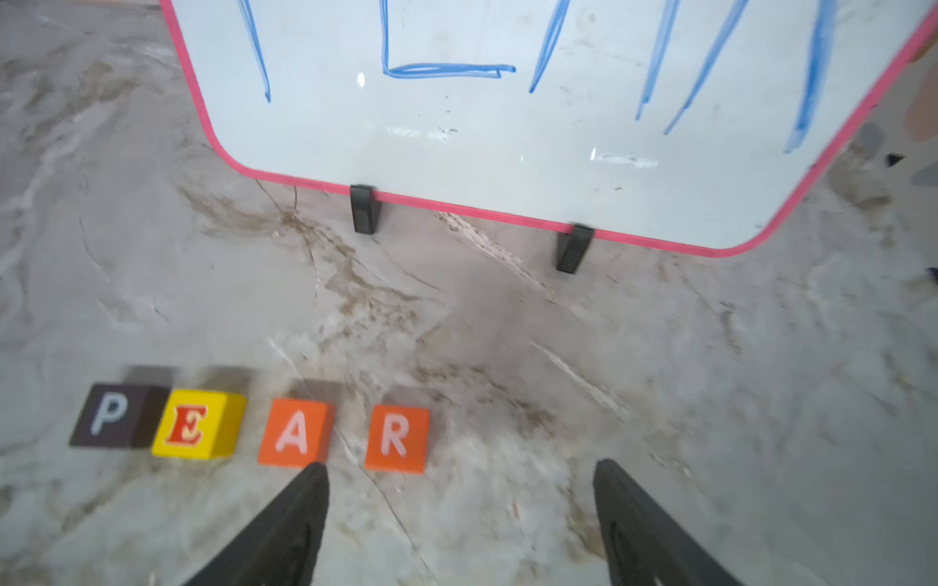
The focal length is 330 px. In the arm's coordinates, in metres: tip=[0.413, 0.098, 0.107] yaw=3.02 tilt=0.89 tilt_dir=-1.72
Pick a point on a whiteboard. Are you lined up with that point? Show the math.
Whiteboard: pixel (508, 126)
Going straight down, the gripper lands at: (457, 465)
Error right in the picture ≈ 0.024 m
Error up in the picture ≈ 0.158 m
Picture right, in the arm's axes = (cos(yaw), sin(yaw)) = (cos(3.02), sin(3.02)) = (-0.993, 0.121)
Picture up, in the arm's axes = (-sin(yaw), cos(yaw)) = (-0.121, -0.993)
Move = error right × picture right + error up × picture up = 0.024 × (-0.993, 0.121) + 0.158 × (-0.121, -0.993) = (-0.043, -0.154) m
Goal = tip + move = (0.413, 0.098) + (-0.043, -0.154) = (0.370, -0.056) m
Distance to move = √((-0.043)² + (-0.154)²) = 0.160 m
Lined up (within 0.02 m)? 0.160 ≥ 0.02, so no
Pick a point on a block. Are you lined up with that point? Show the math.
Block: pixel (293, 433)
Going straight down, the gripper lands at: (457, 465)
Error right in the picture ≈ -0.084 m
Error up in the picture ≈ 0.014 m
Picture right, in the arm's axes = (cos(yaw), sin(yaw)) = (cos(3.02), sin(3.02)) = (-0.993, 0.121)
Picture up, in the arm's axes = (-sin(yaw), cos(yaw)) = (-0.121, -0.993)
Move = error right × picture right + error up × picture up = -0.084 × (-0.993, 0.121) + 0.014 × (-0.121, -0.993) = (0.082, -0.024) m
Goal = tip + move = (0.413, 0.098) + (0.082, -0.024) = (0.495, 0.074) m
Distance to move = √(0.082² + (-0.024)²) = 0.085 m
Lined up (within 0.02 m)? 0.085 ≥ 0.02, so no
